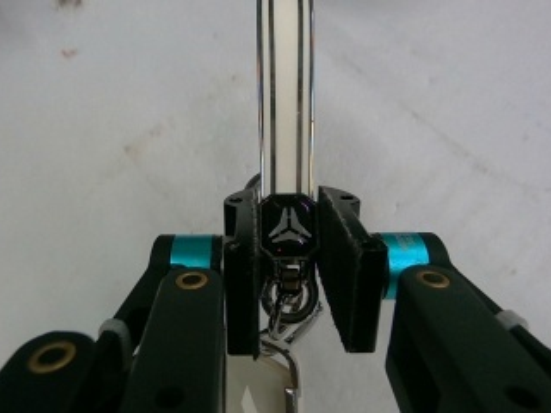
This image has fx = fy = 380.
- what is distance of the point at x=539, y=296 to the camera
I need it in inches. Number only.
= 5.9
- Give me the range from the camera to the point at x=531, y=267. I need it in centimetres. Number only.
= 15.6
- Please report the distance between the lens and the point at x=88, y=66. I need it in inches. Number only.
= 8.7
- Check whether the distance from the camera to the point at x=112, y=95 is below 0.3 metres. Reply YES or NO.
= YES
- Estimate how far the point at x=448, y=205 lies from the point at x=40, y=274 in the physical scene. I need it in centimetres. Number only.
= 18.6
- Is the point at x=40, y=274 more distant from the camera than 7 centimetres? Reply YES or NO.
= YES
